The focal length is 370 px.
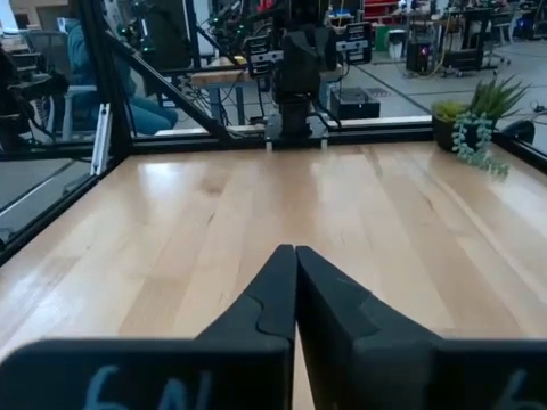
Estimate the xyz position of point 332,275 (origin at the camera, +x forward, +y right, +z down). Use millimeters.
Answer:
(83, 13, 16)

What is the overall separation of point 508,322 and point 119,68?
2.234 feet

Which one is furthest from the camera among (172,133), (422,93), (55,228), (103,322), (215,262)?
(422,93)

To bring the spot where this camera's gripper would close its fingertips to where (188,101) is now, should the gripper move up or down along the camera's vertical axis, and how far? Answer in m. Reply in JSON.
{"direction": "up", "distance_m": 0.210}

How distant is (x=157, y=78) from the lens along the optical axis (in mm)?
669

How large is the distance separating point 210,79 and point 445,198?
5.008ft

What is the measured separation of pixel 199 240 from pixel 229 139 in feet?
1.071

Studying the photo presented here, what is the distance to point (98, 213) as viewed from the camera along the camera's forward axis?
52.8 centimetres

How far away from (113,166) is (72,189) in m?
0.132

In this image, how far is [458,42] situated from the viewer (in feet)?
11.814

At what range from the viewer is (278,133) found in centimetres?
69.8

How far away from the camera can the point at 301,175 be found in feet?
1.973

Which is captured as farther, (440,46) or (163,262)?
(440,46)

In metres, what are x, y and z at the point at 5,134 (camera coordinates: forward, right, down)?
(0.687, -0.513, -0.134)

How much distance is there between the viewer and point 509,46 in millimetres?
4173

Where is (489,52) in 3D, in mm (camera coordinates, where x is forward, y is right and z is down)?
(3836, 2224, -1569)

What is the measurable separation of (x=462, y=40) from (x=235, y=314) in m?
4.287

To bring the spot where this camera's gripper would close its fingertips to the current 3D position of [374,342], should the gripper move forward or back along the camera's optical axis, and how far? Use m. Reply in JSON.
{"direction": "back", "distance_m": 0.052}

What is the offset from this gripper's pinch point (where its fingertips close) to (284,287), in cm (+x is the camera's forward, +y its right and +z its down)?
(-3.4, -0.6, -0.2)

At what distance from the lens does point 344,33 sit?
541mm

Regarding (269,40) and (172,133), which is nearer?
(269,40)

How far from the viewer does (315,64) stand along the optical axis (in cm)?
53.3

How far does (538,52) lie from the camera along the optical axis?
393.1 centimetres

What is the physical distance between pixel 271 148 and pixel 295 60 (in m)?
0.199

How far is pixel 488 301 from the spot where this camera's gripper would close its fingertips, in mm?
271

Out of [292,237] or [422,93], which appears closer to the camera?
[292,237]

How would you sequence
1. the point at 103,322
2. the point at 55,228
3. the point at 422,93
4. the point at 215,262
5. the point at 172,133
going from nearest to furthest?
1. the point at 103,322
2. the point at 215,262
3. the point at 55,228
4. the point at 172,133
5. the point at 422,93
